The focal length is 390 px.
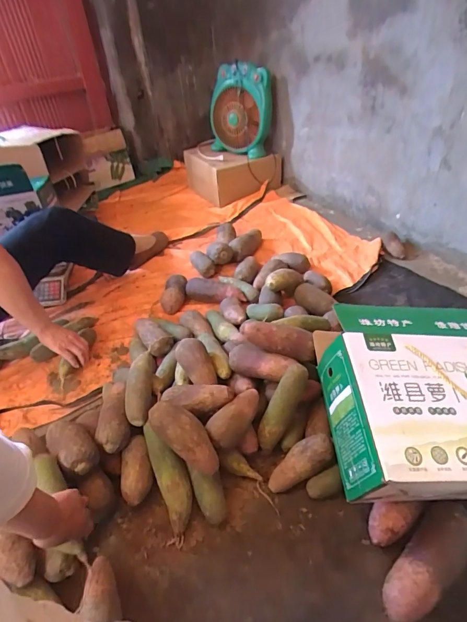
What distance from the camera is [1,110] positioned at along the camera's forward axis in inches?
54.90

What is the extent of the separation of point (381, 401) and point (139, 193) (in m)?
1.477

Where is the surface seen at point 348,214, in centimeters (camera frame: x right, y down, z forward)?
(45.7, -38.4, 154.5)

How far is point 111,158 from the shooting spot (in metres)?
1.636

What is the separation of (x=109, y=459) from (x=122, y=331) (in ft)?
1.399

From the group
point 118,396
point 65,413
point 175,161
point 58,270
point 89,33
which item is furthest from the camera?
point 175,161

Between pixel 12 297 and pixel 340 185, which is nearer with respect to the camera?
pixel 12 297

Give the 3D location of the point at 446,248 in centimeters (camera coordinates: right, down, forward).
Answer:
(68.5, -20.1, 124.8)

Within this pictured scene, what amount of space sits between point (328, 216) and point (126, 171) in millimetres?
924

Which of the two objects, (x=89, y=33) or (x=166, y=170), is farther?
(x=166, y=170)

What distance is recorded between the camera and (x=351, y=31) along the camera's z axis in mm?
1133

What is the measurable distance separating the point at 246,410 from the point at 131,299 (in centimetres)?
63.3

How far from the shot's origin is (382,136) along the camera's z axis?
4.071 ft

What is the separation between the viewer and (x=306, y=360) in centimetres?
85.4

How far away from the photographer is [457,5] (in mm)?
926

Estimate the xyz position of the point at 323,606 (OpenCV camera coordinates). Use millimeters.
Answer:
(144, 477, 625)

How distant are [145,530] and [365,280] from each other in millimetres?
946

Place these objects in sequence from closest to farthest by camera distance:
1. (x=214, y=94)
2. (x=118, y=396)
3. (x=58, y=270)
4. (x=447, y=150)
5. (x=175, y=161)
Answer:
(x=118, y=396)
(x=447, y=150)
(x=58, y=270)
(x=214, y=94)
(x=175, y=161)

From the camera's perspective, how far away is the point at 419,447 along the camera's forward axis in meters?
0.590

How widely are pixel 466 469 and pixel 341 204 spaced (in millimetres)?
1184

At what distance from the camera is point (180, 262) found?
138.6cm

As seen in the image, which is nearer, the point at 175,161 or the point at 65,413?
the point at 65,413

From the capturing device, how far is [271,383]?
0.863m
